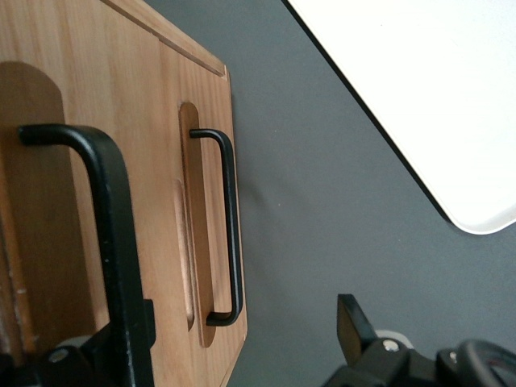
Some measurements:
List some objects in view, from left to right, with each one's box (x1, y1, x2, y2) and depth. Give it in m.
1. wooden cabinet: [0, 0, 247, 387]; 0.169 m
2. white table: [289, 0, 516, 234]; 0.319 m

